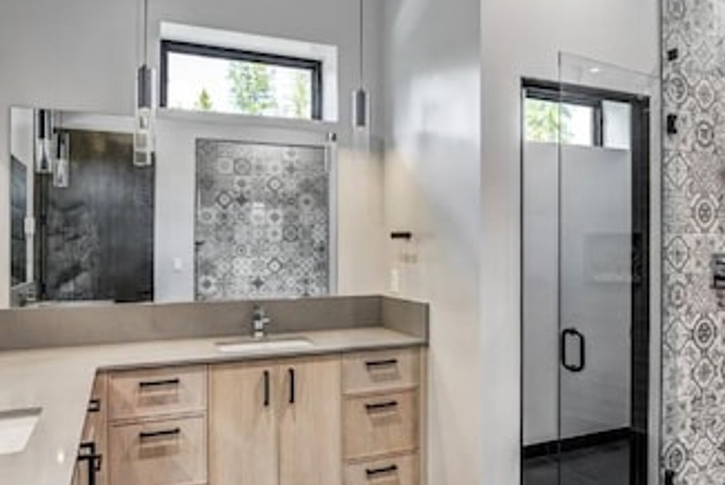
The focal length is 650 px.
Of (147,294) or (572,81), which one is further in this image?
(147,294)

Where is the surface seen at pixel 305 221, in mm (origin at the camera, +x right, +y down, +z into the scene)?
(-284, -110, 3713)

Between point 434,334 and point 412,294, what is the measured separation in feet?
1.13

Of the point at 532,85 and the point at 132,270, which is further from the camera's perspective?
the point at 132,270

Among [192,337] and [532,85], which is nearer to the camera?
[532,85]

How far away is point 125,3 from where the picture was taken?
11.5 feet

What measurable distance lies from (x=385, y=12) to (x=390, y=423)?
2.31 m

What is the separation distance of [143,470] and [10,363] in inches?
27.6

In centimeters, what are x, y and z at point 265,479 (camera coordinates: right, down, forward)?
(-42, 107, 303)

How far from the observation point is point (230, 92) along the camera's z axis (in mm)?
3733

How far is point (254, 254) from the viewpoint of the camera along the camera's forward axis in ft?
11.9

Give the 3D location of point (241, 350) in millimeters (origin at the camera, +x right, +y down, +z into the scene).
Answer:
(-533, 503, 3137)

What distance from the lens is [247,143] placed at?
363cm

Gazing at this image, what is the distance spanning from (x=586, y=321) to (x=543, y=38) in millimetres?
1331

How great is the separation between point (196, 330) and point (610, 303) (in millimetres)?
2093

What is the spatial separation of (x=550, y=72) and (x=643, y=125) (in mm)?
567

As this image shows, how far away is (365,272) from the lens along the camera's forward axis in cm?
381

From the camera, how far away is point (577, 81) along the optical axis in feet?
9.50

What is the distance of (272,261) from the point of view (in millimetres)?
3667

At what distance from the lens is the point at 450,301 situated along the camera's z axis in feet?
10.0

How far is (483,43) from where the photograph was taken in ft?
9.25
